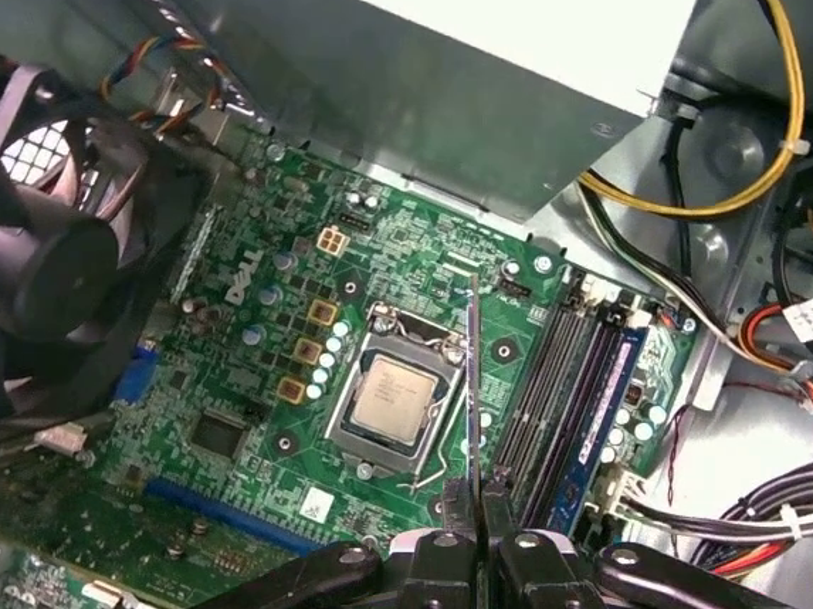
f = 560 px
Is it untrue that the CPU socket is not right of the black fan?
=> yes
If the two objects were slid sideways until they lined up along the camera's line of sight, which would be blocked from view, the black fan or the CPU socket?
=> the CPU socket
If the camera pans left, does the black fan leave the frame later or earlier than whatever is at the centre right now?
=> later
